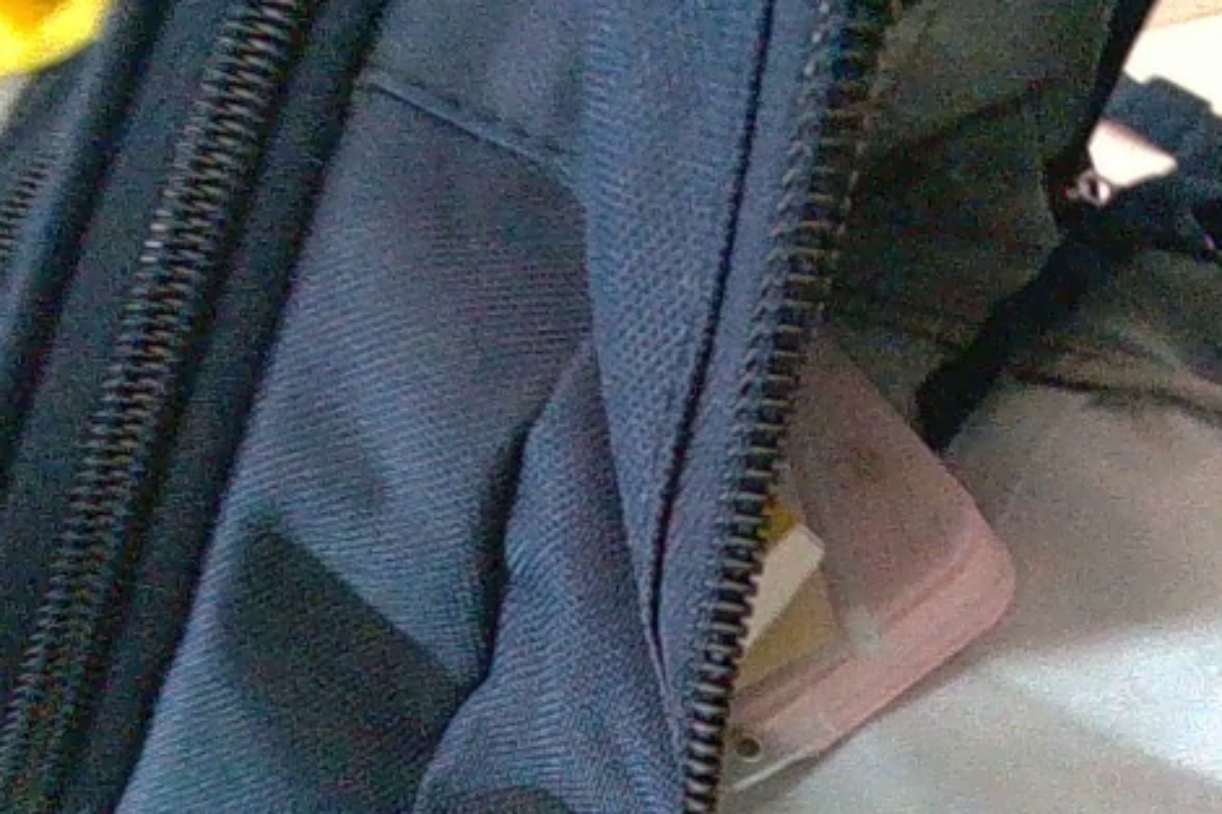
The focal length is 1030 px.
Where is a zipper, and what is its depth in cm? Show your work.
Location: (74, 651)
Endpoints: (94, 404), (173, 430)
Apparent size = √((173 − 94)² + (430 − 404)²) = 83 px
True size ≈ 1.1 cm
Depth = focal length × true size ÷ apparent size = 1030 × 1.1 ÷ 83 = 13.7 cm
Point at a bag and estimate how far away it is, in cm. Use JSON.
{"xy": [326, 378], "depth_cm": 14.7}
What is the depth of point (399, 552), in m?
0.153
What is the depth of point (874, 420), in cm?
31.9
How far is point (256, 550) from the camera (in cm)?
14.9
